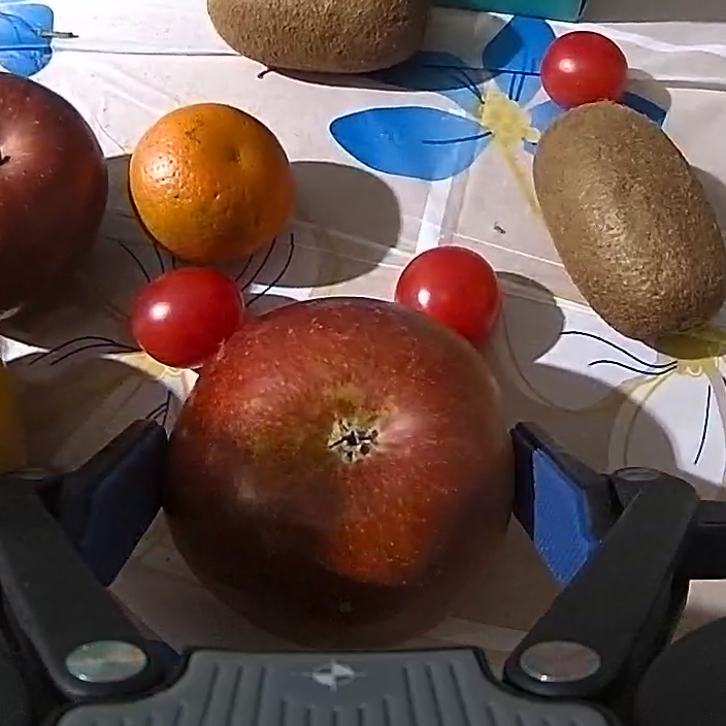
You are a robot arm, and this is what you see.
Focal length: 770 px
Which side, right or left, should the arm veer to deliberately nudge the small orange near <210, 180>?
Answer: left
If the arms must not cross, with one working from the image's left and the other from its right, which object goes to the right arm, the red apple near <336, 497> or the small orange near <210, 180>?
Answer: the red apple
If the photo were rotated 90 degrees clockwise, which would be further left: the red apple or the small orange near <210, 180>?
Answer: the red apple
